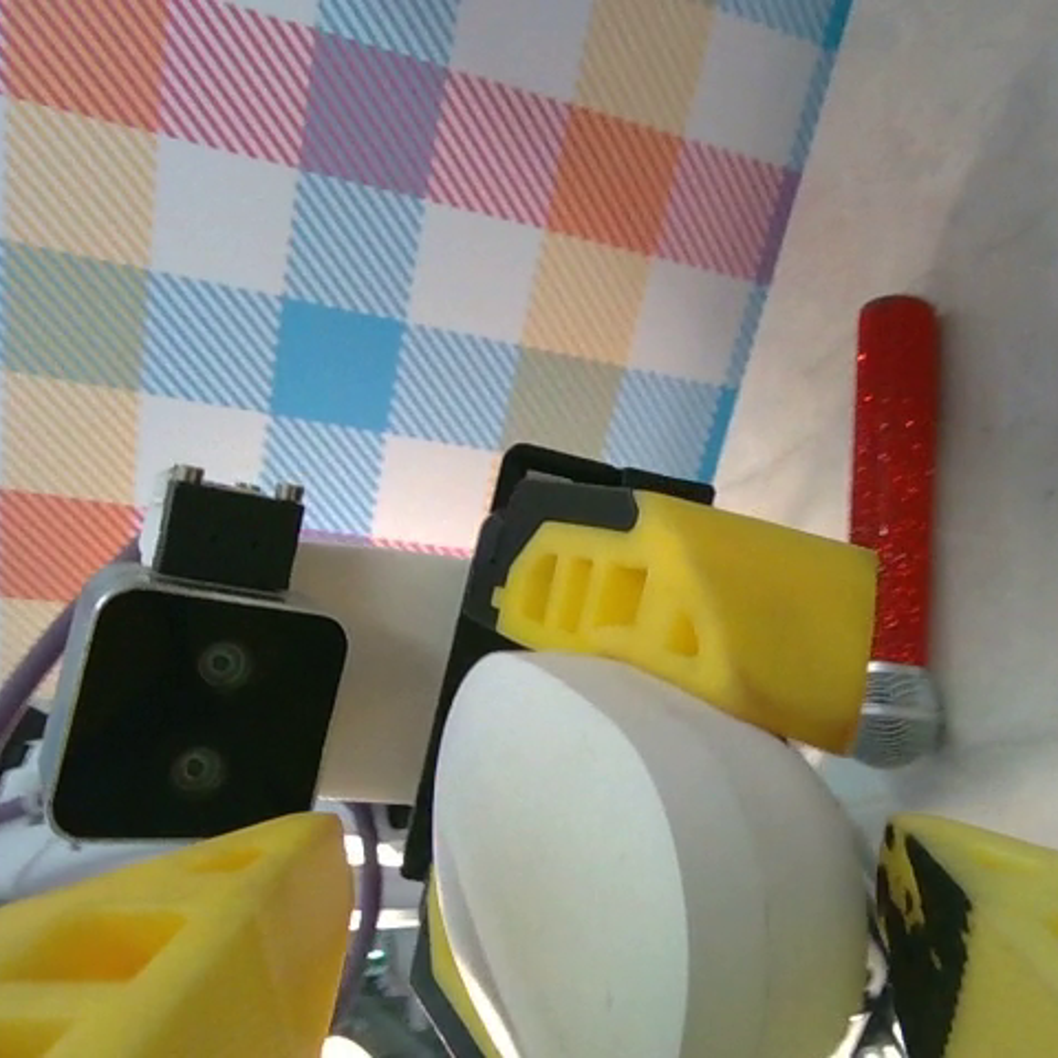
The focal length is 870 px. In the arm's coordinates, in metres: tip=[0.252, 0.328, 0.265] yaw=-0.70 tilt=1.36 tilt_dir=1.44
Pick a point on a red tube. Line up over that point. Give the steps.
Red tube: at (893, 486)
Going straight down, the gripper lands at: (614, 858)
Error right in the picture ≈ -0.189 m (measured parallel to the ground, though from here the point appears right of the landing spot)
Error up in the picture ≈ 0.209 m
Picture right, in the arm's axes = (cos(yaw), sin(yaw)) = (cos(-0.70), sin(-0.70)) = (0.765, -0.644)
Picture up, in the arm's axes = (-sin(yaw), cos(yaw)) = (0.644, 0.765)
Move = error right * picture right + error up * picture up = -0.189 * (0.765, -0.644) + 0.209 * (0.644, 0.765) = (-0.010, 0.282) m
Goal = tip + move = (0.252, 0.328) + (-0.010, 0.282) = (0.242, 0.610) m
Distance to move = sqrt((-0.010)^2 + 0.282^2) = 0.282 m
Lined up to begin with (within 0.02 m)? 0.282 >= 0.02, so no
